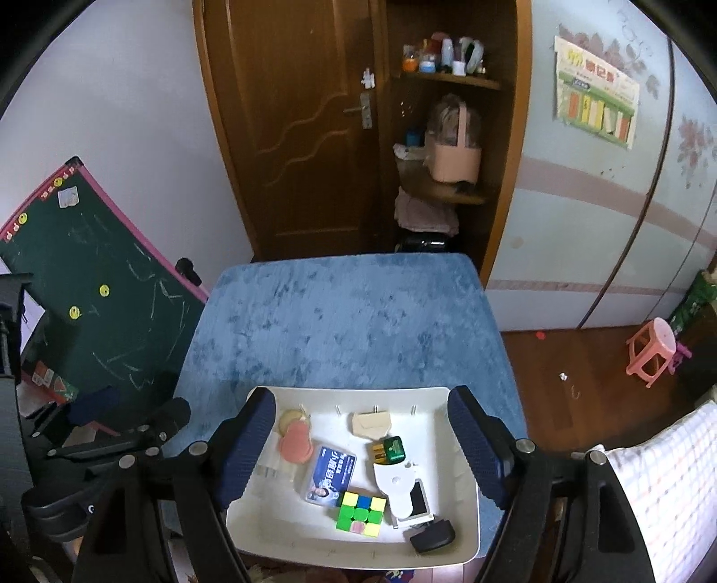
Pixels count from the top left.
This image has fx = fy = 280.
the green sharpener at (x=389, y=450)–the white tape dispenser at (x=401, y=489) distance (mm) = 59
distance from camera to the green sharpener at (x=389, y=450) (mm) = 344
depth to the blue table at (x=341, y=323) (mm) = 541
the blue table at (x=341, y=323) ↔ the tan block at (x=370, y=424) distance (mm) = 211
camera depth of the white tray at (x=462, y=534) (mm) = 264
